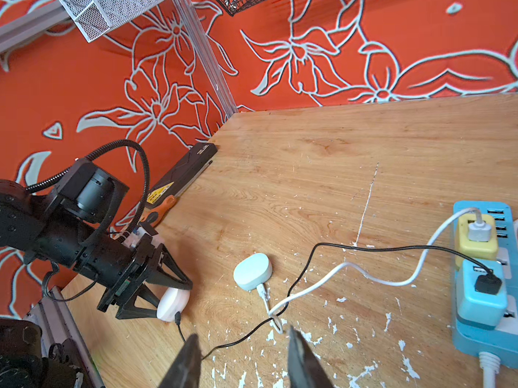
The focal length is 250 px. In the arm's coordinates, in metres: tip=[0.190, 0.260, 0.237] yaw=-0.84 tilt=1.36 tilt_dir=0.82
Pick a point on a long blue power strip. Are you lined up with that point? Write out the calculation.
Long blue power strip: at (497, 345)
Spot straight below the gripper: below the image
Offset right in the image: about 0.145 m
Offset up in the image: about 0.050 m
Image right, in the arm's axes = (cos(yaw), sin(yaw)) = (cos(-0.84), sin(-0.84)) = (0.667, -0.745)
Image up, in the arm's axes = (-sin(yaw), cos(yaw)) = (0.745, 0.667)
Move = offset right * image right + offset up * image up = 0.145 * (0.667, -0.745) + 0.050 * (0.745, 0.667) = (0.134, -0.075) m
Goal = tip + move = (0.190, 0.260) + (0.134, -0.075) = (0.324, 0.185) m
Length of the move = sqrt(0.134^2 + (-0.075)^2) = 0.154 m
Lined up (within 0.02 m)? 0.154 >= 0.02, so no
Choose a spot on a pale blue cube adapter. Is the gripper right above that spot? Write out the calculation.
Pale blue cube adapter: at (479, 301)
Spot straight below the gripper: below the image
Offset right in the image: about 0.136 m
Offset up in the image: about 0.065 m
Image right, in the arm's axes = (cos(yaw), sin(yaw)) = (cos(-0.84), sin(-0.84)) = (0.667, -0.745)
Image up, in the arm's axes = (-sin(yaw), cos(yaw)) = (0.745, 0.667)
Move = offset right * image right + offset up * image up = 0.136 * (0.667, -0.745) + 0.065 * (0.745, 0.667) = (0.139, -0.058) m
Goal = tip + move = (0.190, 0.260) + (0.139, -0.058) = (0.329, 0.202) m
Length of the move = sqrt(0.139^2 + (-0.058)^2) = 0.151 m
Lined up (within 0.02 m)? 0.151 >= 0.02, so no
